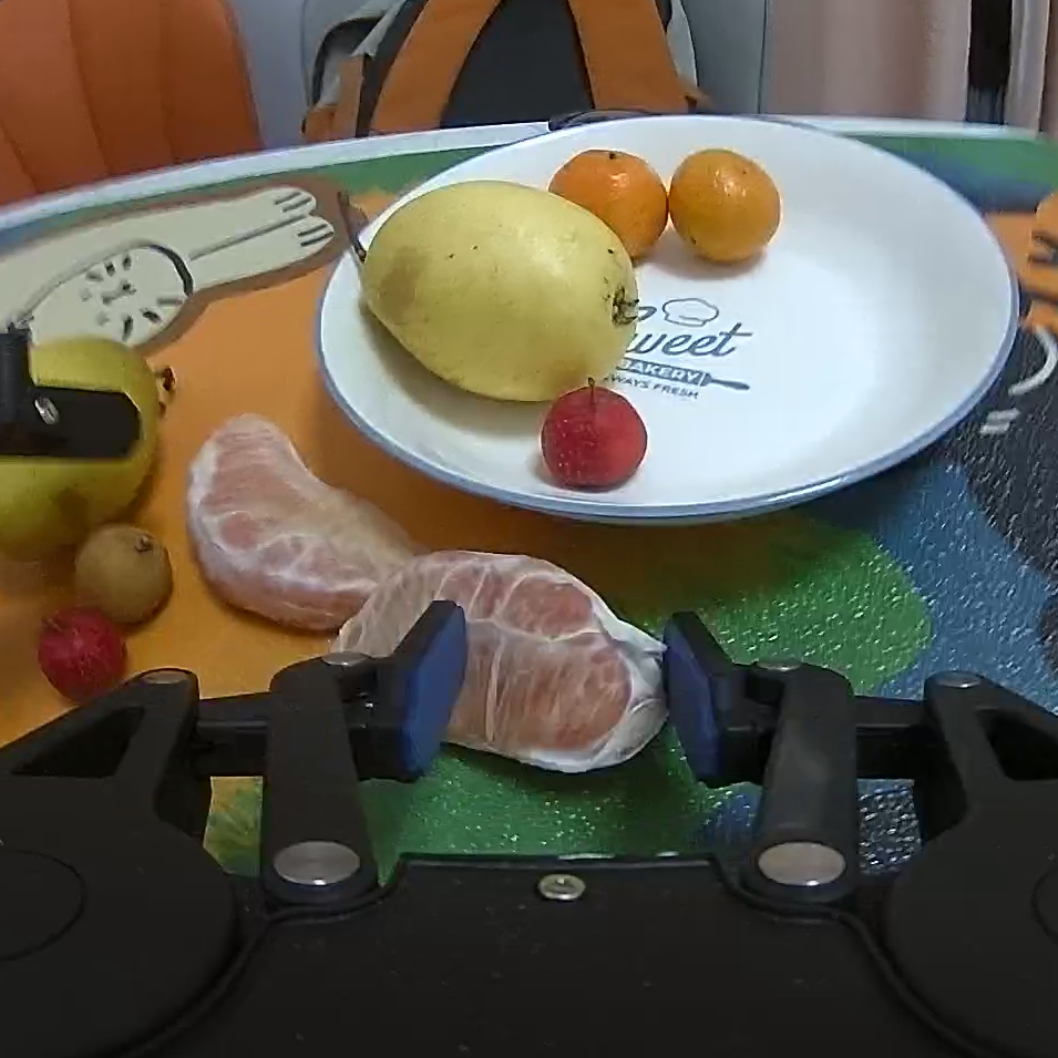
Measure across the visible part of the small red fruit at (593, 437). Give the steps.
Real span ≈ 2.6 cm
Edges: (541, 437), (646, 437)
Apparent span = 646 − 541 = 105 px
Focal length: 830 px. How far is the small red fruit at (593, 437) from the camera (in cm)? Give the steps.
Depth = focal length × real span ÷ apparent span = 830 × 2.6 ÷ 105 = 20.6 cm
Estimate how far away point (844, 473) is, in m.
0.16
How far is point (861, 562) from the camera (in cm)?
19.4
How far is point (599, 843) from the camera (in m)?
0.15
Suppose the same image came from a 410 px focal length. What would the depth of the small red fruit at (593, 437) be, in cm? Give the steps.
Depth = focal length × real span ÷ apparent span = 410 × 2.6 ÷ 105 = 10.2 cm
